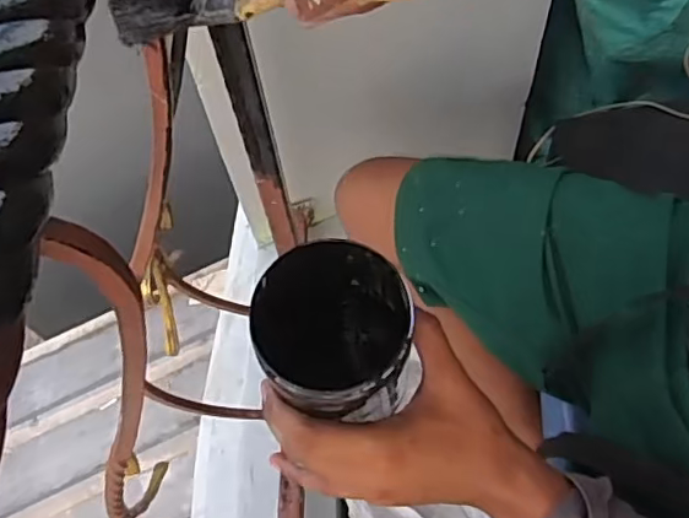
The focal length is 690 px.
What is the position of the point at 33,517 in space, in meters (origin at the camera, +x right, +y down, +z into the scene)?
(-0.856, 0.713, 2.038)

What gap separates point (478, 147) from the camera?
111.6 cm

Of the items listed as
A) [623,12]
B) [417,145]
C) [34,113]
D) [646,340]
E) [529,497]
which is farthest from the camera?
[417,145]

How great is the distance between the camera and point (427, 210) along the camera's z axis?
666 millimetres

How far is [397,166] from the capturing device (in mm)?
739

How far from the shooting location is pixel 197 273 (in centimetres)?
234.4

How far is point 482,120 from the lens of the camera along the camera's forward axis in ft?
3.541

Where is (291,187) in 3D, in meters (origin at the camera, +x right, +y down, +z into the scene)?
(-0.080, -0.112, 1.069)

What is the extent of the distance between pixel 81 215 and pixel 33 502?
4.187 ft

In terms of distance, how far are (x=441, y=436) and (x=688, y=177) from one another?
0.673 m

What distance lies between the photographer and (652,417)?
0.471 m

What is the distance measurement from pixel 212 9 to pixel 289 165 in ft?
2.491

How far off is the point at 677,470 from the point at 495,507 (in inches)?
5.37

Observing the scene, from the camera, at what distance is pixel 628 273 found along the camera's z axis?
55.3cm

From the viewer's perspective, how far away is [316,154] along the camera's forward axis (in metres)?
1.045

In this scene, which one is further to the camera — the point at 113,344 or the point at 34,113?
the point at 113,344

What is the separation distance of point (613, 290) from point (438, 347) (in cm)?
21.2

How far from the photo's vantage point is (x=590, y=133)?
3.029 feet

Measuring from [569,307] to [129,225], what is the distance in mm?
798

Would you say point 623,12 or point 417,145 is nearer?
point 623,12

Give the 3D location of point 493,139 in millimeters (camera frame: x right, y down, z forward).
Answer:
(247, -198, 1109)

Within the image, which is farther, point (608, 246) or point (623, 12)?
point (623, 12)

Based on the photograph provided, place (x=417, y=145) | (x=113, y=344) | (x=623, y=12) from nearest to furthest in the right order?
1. (x=623, y=12)
2. (x=417, y=145)
3. (x=113, y=344)
